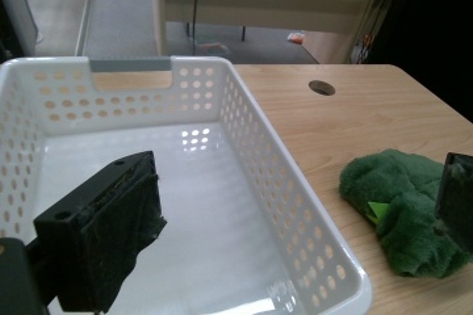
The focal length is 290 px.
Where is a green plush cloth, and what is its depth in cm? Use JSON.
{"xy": [390, 179], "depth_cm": 29.0}
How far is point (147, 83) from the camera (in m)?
0.412
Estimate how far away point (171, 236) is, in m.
0.250
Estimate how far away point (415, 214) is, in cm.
25.8
